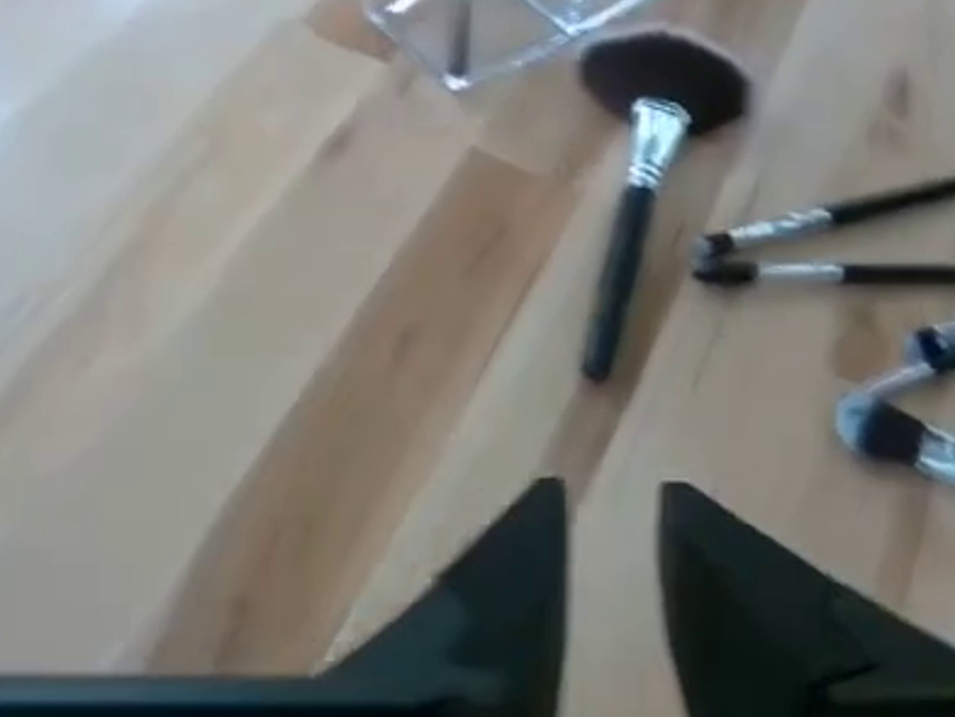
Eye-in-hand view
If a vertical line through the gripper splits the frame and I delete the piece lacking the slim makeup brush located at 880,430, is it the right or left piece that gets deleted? left
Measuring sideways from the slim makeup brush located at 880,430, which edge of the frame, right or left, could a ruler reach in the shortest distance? right
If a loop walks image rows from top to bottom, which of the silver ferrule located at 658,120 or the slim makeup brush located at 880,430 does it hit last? the slim makeup brush
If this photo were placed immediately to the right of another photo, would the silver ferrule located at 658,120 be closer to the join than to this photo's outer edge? no
